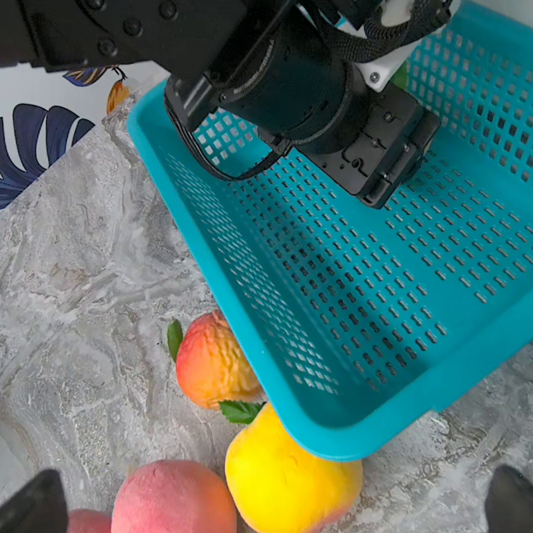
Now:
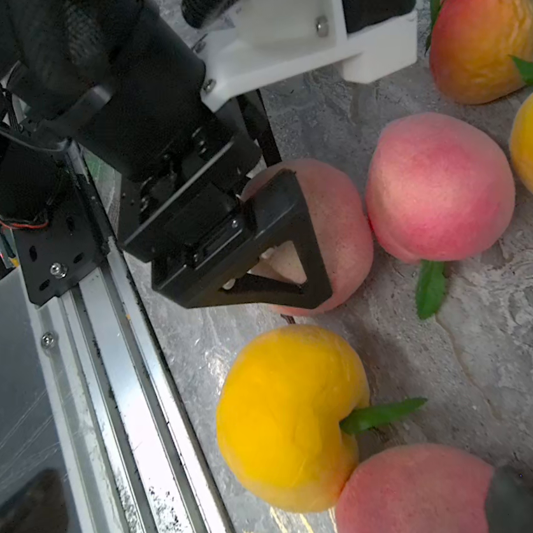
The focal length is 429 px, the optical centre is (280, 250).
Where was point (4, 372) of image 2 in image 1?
out of view
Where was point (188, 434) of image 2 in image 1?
out of view
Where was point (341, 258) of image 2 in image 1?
out of view
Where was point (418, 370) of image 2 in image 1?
out of view
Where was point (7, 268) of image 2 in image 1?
out of view
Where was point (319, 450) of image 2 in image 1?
out of view
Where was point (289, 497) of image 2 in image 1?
out of view
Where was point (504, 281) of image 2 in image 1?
out of view
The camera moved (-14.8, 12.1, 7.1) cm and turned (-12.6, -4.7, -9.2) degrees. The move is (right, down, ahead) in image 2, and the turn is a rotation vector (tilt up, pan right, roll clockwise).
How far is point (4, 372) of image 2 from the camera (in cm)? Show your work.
Same point in image 1: out of view, so can't triangulate
Depth by eye ≈ 33.7 cm
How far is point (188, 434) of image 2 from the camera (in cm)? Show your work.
Same point in image 1: out of view, so can't triangulate
Depth by eye ≈ 27.2 cm
